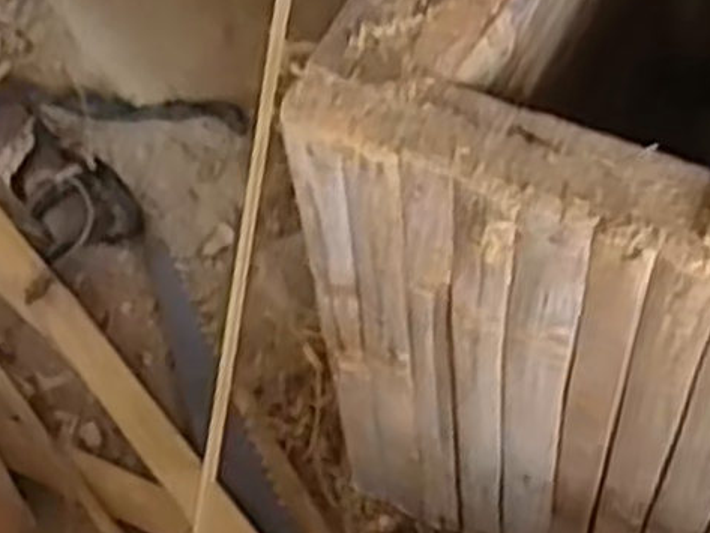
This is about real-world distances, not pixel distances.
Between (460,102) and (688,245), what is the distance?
0.353ft

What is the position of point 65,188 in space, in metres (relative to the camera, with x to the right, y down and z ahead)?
(-0.243, -0.066, 0.949)

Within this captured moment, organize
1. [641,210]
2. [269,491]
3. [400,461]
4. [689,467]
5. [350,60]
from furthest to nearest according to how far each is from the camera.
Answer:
[269,491], [400,461], [689,467], [350,60], [641,210]

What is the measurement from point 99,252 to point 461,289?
517 millimetres

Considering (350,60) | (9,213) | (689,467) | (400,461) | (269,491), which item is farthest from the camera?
(9,213)

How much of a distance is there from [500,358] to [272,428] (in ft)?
1.11

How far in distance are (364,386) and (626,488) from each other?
0.15 metres

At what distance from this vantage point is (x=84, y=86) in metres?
1.03

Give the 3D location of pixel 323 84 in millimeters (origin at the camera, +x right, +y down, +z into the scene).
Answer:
(-13, -75, 471)

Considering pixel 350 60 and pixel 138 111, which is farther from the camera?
pixel 138 111

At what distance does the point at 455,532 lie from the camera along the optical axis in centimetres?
77.7

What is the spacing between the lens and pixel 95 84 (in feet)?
3.40

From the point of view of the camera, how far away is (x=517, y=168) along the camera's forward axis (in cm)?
44.2

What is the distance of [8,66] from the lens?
3.343ft

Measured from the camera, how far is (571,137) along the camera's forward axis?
449 millimetres

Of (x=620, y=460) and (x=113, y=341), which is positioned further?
(x=113, y=341)

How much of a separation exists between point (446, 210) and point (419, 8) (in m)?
0.09

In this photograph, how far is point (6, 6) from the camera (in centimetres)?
109.4

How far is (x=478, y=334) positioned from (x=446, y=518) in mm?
282

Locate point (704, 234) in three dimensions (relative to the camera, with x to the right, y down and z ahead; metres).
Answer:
(0.127, -0.012, 0.417)

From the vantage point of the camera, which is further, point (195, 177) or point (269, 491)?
point (195, 177)

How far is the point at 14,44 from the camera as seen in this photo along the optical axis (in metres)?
1.08

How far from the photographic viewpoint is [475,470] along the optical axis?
26.24 inches
